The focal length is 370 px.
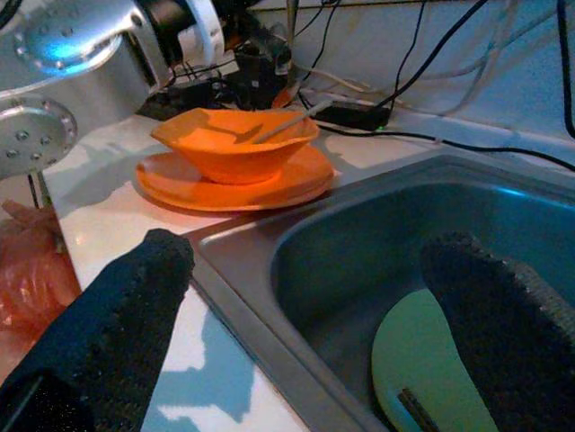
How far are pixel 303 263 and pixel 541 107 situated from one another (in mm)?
367

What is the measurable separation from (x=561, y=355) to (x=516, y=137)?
20.19 inches

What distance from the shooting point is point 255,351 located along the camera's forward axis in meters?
0.227

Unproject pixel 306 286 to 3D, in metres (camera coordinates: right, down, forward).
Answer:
(0.023, 0.078, 0.376)

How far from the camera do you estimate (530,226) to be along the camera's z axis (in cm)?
40.2

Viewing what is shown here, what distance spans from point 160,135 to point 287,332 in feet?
0.944

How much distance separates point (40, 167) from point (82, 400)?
0.228m

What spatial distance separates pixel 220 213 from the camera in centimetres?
36.2

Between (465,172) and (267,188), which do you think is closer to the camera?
(267,188)

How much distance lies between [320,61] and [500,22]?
0.366 meters

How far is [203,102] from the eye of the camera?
2.220 ft

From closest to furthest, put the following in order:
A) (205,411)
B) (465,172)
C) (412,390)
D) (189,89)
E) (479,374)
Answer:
1. (479,374)
2. (205,411)
3. (412,390)
4. (465,172)
5. (189,89)

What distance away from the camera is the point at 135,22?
0.725ft

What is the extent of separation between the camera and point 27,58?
0.677 ft

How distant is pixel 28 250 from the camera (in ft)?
1.607

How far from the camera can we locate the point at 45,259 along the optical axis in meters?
0.486

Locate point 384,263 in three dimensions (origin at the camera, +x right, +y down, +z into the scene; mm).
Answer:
(123, 64, 446)

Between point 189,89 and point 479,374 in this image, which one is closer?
point 479,374

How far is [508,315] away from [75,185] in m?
0.494

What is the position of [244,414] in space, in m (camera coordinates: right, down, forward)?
(-0.021, 0.109, 0.194)

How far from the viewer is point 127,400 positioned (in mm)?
67

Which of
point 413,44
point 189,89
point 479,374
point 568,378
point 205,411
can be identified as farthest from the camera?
point 189,89

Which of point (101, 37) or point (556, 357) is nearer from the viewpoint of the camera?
point (556, 357)
